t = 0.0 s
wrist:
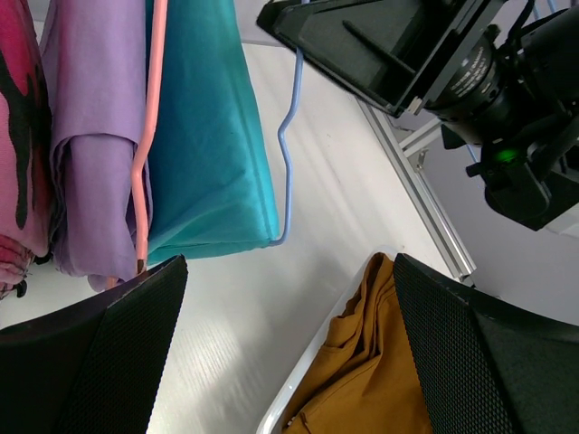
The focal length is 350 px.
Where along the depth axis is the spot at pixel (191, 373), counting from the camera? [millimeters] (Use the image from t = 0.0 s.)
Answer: About 409 millimetres.
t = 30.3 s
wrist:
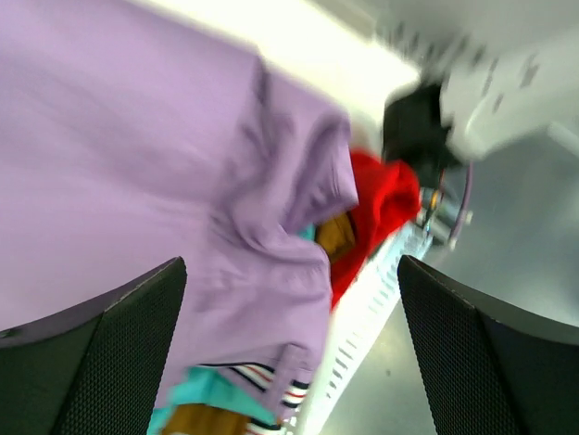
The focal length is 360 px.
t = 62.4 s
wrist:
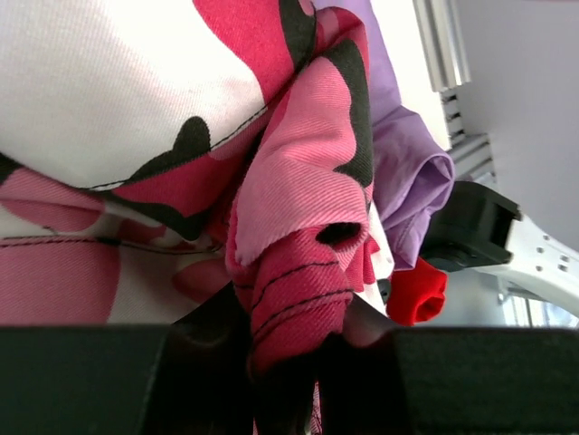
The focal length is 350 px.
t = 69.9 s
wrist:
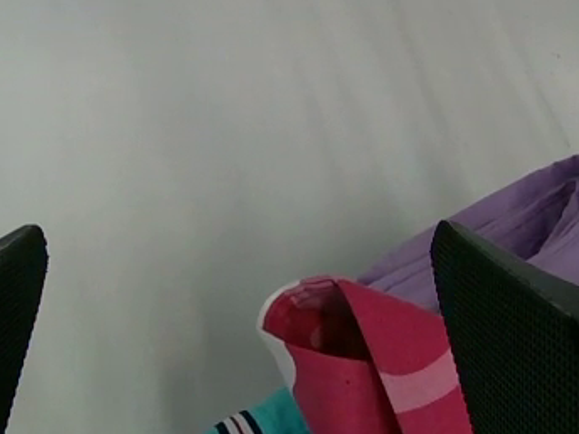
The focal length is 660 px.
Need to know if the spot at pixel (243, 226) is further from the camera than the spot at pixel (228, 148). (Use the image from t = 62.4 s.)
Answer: No.
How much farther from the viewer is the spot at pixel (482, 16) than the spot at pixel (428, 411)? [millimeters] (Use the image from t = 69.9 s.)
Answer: About 427 millimetres.
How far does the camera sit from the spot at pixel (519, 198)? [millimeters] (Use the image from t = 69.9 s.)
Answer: About 396 millimetres.
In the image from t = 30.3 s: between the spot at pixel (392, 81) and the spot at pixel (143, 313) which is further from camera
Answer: The spot at pixel (392, 81).
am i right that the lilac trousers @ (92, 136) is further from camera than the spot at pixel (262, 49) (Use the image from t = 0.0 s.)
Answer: No.
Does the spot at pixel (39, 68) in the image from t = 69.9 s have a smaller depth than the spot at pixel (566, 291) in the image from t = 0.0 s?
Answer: Yes.
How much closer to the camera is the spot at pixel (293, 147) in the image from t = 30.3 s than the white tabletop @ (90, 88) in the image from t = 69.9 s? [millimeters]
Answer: 325 millimetres.
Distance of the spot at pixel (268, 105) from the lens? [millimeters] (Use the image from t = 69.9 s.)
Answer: About 564 millimetres.
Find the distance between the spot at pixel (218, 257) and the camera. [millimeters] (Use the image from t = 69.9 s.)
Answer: About 498 millimetres.
